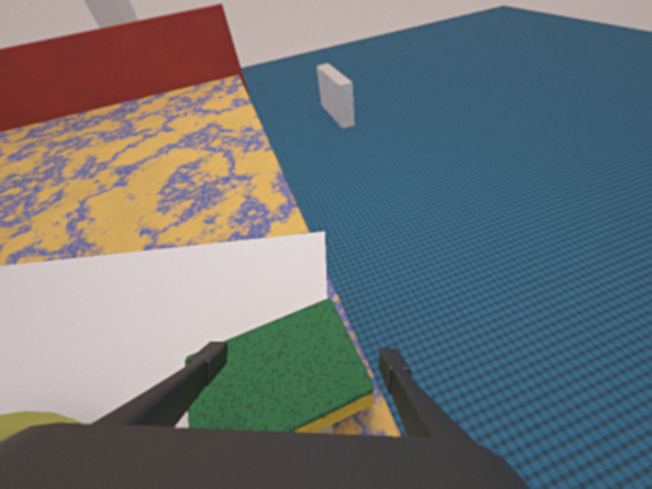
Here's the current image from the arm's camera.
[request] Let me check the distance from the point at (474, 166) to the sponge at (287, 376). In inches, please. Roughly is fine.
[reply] My estimate is 80 in.
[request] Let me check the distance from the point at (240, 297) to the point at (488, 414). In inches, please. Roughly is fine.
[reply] My estimate is 42 in.
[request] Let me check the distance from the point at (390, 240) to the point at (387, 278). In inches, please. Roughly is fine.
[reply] My estimate is 10 in.
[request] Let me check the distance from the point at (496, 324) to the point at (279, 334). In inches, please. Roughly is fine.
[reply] My estimate is 48 in.
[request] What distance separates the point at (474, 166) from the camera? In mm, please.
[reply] 1871 mm or so.
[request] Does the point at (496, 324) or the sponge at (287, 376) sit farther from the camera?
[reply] The farther one is the point at (496, 324).
